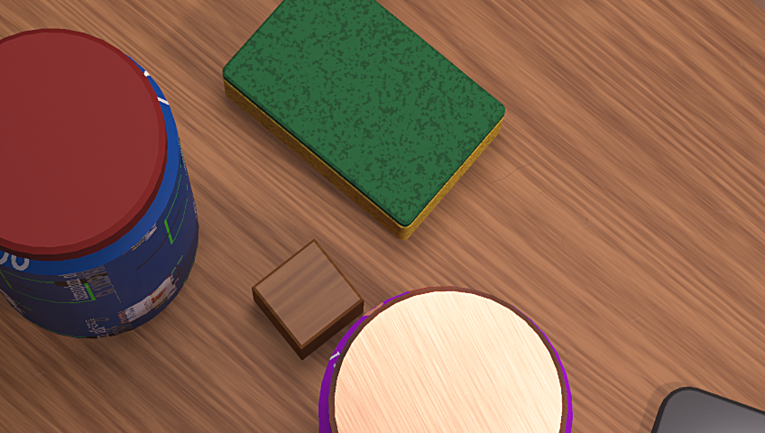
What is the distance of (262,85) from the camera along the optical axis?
93.5 centimetres

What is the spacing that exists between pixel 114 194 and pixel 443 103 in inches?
6.89

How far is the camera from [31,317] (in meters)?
0.92

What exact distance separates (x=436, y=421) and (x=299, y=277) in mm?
116

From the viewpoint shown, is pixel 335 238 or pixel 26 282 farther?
pixel 335 238

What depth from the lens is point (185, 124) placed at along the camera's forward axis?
3.163 feet

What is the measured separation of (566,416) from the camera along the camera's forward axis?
2.728 ft

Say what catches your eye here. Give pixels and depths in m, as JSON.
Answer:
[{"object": "sponge", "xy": [364, 105], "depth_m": 0.935}]

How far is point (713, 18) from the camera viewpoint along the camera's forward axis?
977mm

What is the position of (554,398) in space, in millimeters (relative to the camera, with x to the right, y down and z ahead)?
(56, 59, 831)

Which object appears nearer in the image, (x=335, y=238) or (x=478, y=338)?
(x=478, y=338)

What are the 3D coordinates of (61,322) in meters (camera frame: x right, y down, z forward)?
(-0.114, 0.038, 0.909)

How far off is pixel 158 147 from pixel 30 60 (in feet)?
0.16

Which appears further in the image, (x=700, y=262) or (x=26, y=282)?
(x=700, y=262)

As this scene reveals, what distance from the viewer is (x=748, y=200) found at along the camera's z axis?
0.96 metres

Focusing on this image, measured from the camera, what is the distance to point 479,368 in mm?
832

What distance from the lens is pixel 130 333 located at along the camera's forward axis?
3.108 feet

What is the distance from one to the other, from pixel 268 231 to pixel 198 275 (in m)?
0.03
